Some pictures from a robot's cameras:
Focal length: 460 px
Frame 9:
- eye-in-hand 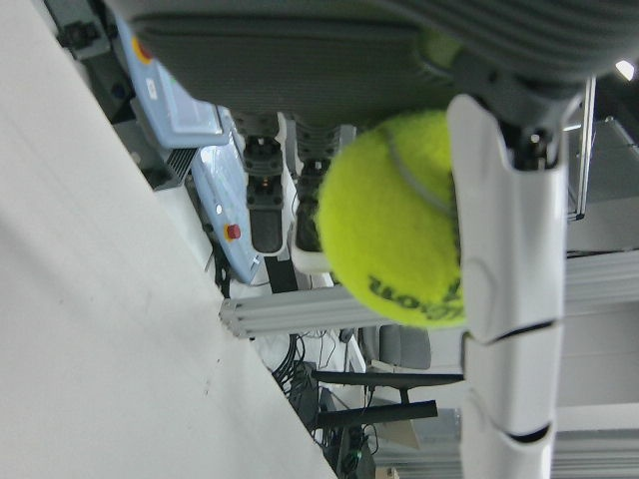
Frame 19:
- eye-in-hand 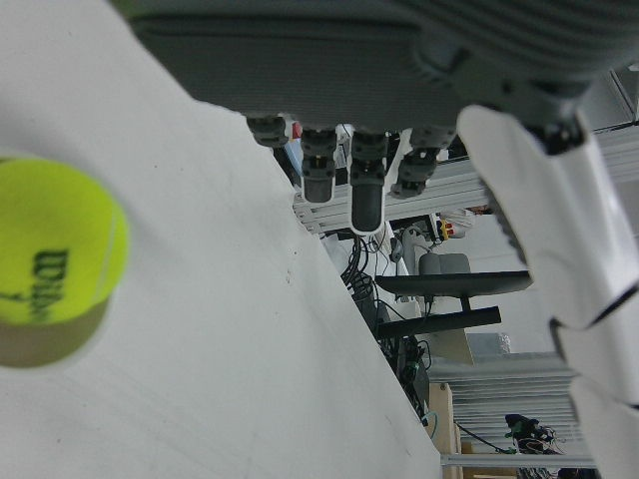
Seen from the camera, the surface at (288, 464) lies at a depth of 0.584 m.
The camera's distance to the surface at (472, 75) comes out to 0.074 m.
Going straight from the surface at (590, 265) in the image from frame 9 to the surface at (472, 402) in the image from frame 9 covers 0.577 m.
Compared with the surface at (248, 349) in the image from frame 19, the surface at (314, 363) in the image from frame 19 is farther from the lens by 0.167 m.
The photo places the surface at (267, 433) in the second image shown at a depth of 0.545 m.
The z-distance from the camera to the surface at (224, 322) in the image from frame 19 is 0.490 m.
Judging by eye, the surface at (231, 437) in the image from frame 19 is 0.478 m from the camera.
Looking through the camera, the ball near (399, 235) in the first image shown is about 0.100 m away.
